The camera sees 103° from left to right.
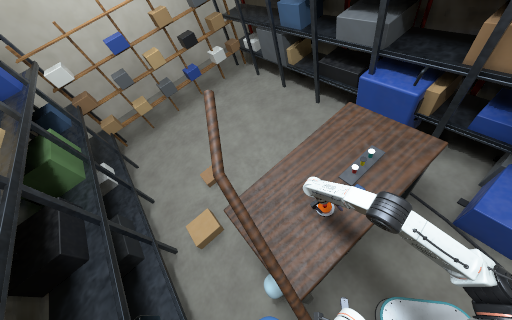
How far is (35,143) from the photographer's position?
1.84 meters

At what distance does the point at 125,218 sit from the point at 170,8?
12.546 ft

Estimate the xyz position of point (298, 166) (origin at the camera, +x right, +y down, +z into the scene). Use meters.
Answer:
(0.307, 0.047, 1.489)

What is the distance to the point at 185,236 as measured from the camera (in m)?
2.29

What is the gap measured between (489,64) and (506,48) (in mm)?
115

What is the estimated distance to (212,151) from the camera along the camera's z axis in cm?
77.5

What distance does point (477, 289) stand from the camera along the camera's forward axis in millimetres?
627

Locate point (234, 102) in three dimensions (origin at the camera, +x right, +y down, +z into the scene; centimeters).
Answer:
(-36.3, -97.1, 348.1)

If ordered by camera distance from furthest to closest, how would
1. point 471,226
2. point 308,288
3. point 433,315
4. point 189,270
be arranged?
point 189,270 > point 471,226 > point 433,315 > point 308,288

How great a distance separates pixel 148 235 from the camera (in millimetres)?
1935

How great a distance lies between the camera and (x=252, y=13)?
3.21 m

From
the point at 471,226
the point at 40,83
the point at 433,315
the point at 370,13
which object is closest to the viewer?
the point at 433,315

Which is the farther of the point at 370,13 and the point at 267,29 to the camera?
the point at 267,29

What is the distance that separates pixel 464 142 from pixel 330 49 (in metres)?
1.90

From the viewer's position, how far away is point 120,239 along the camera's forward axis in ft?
5.89

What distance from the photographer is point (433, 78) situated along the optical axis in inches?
68.63

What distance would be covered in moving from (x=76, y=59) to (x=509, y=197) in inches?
215.58

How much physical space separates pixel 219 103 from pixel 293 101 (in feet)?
4.27

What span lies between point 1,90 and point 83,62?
1.83 m

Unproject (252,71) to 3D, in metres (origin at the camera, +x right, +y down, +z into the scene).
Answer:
(-0.066, -1.672, 3.893)

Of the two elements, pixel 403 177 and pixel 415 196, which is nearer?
pixel 403 177

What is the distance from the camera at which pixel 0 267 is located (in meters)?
0.75

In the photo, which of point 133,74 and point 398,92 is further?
point 133,74
